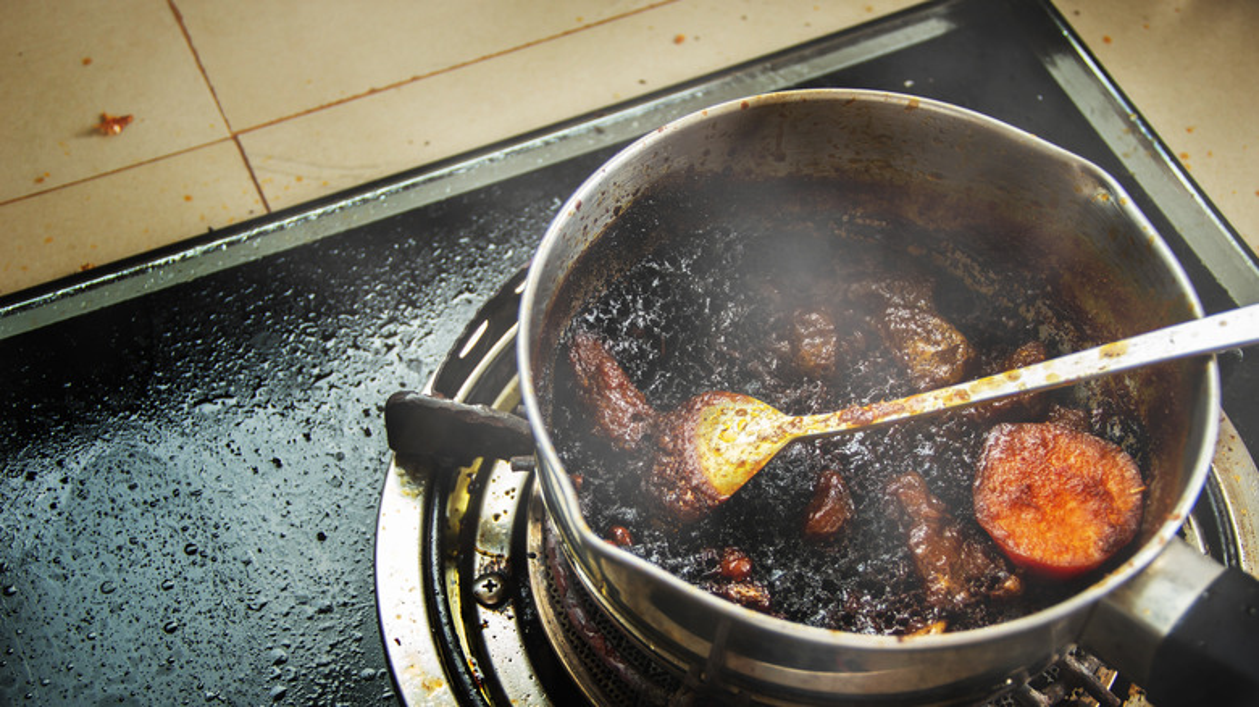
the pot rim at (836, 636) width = 17.5 centimeters.
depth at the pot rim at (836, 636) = 27.6 centimeters.
